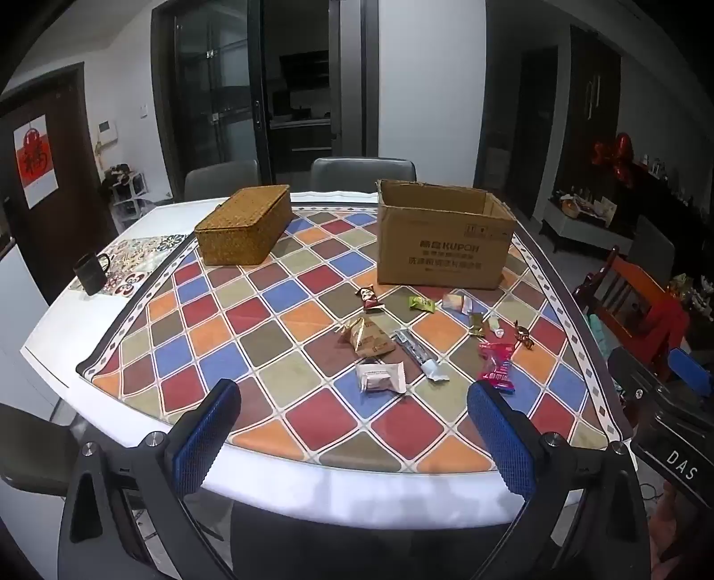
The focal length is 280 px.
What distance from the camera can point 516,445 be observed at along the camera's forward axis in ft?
0.216

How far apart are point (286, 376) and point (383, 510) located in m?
0.211

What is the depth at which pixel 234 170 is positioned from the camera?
94.8 centimetres

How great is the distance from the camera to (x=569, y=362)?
0.346 metres

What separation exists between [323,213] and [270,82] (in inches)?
141.32

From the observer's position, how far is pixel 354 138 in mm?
1487

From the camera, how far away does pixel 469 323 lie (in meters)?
0.417

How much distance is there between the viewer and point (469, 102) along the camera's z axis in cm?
112.1

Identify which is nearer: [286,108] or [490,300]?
[490,300]

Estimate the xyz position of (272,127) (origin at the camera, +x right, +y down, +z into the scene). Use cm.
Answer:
(-105.9, -231.1, 295.5)

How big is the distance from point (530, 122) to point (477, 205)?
3.165 metres

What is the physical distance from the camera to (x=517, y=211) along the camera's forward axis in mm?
2699

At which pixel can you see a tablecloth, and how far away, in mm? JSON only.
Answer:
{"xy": [308, 321], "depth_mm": 431}

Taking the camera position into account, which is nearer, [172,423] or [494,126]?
[172,423]

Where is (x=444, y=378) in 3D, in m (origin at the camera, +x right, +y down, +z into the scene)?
(0.119, 0.098, 0.340)

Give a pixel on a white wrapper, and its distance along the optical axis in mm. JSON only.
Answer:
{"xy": [381, 376], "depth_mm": 319}

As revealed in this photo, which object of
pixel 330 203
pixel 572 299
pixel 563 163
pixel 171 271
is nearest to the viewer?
pixel 572 299

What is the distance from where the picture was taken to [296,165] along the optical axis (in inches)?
129.62

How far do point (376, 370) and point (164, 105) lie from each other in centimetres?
222.1
